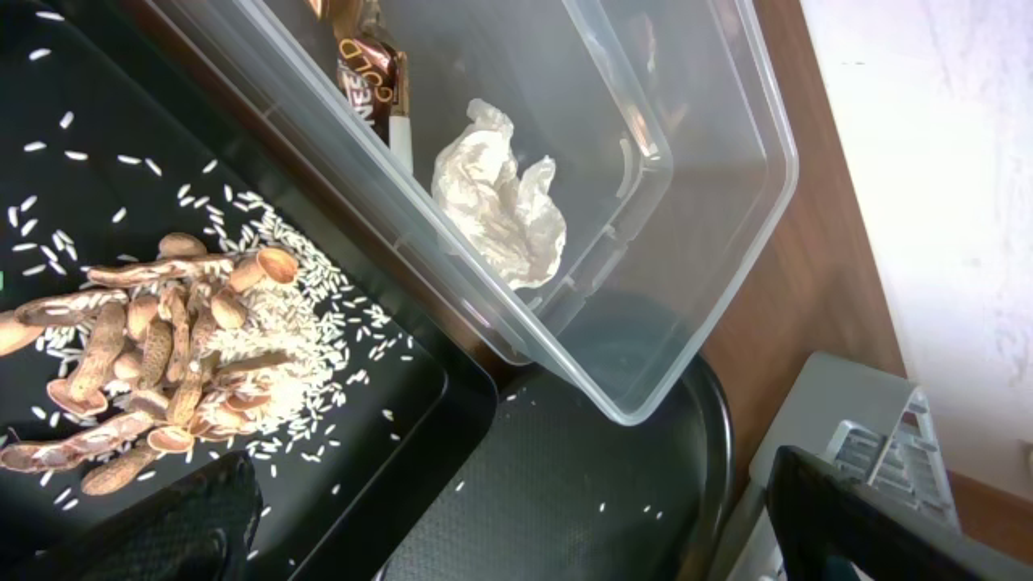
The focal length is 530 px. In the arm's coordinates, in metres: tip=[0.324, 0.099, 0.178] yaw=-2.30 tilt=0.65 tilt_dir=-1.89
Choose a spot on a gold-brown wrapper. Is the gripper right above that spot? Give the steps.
Gold-brown wrapper: pixel (367, 73)
Going straight down, the gripper lands at: (289, 294)
Gap right in the image ≈ 0.031 m
Gap up in the image ≈ 0.096 m
Image right, in the arm's axes = (cos(yaw), sin(yaw)) = (cos(-2.30), sin(-2.30)) = (-0.666, -0.746)
Image up, in the arm's axes = (-sin(yaw), cos(yaw)) = (0.746, -0.666)
Move = gap right * image right + gap up * image up = 0.031 * (-0.666, -0.746) + 0.096 * (0.746, -0.666) = (0.051, -0.087) m
New position = tip + move = (0.324, 0.099) + (0.051, -0.087) = (0.375, 0.012) m
Length of the move = sqrt(0.051^2 + (-0.087)^2) = 0.101 m
Lined up (within 0.02 m)? 0.101 >= 0.02, so no
